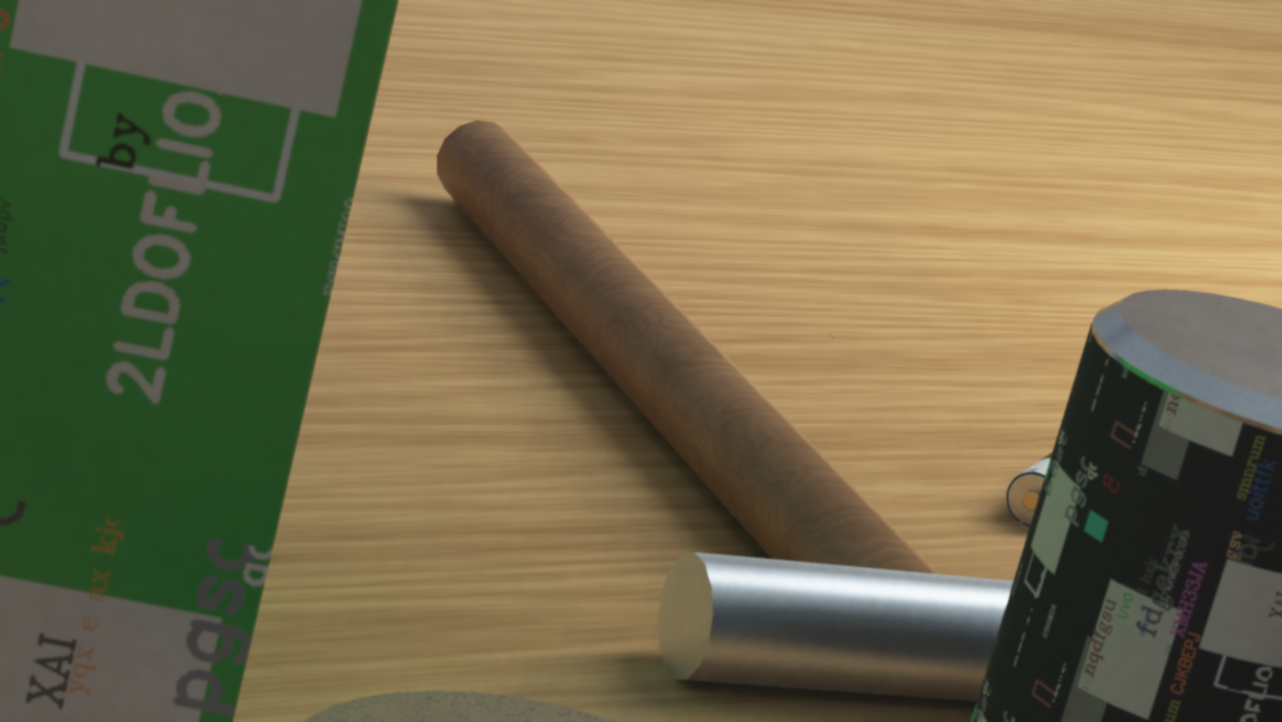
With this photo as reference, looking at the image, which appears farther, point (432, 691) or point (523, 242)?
point (523, 242)

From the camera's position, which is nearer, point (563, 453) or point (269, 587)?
point (269, 587)

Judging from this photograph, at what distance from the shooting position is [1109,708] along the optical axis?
25.70 inches

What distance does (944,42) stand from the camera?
1.411m

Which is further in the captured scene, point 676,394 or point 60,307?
point 676,394

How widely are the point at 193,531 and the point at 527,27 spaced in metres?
0.693

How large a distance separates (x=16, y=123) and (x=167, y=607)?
8.6 centimetres

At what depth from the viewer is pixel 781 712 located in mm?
727

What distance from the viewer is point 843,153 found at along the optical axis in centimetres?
119.4

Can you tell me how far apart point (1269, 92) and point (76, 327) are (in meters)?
0.984

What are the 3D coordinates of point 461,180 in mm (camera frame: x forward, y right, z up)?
(995, -51, 51)

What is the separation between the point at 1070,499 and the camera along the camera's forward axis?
2.163 ft

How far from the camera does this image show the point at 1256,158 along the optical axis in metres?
1.349

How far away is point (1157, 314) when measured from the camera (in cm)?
66.8

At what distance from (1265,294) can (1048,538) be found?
509mm

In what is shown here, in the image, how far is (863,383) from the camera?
95.4 cm

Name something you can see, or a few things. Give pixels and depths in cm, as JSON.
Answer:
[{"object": "hammer", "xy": [747, 461], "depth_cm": 81.0}]

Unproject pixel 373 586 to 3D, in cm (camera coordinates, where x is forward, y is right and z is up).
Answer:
(73.6, -5.6, -4.7)
